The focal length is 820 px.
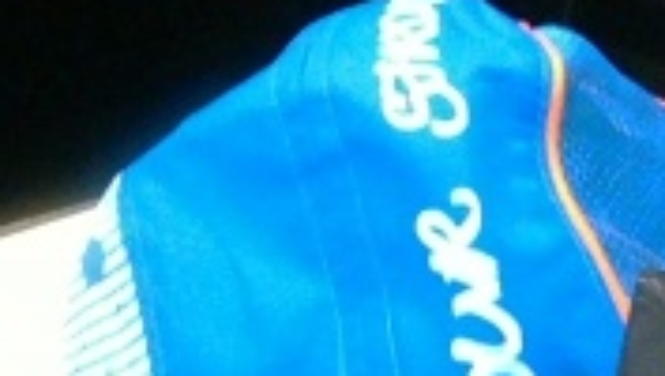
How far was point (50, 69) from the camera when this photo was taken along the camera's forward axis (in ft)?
3.854

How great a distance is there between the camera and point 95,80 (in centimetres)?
122.5

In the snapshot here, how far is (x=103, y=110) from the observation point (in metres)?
1.250

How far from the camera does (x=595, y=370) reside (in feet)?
0.409

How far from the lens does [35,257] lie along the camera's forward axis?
0.532 meters

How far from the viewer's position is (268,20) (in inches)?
54.14

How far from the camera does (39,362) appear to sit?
441 millimetres
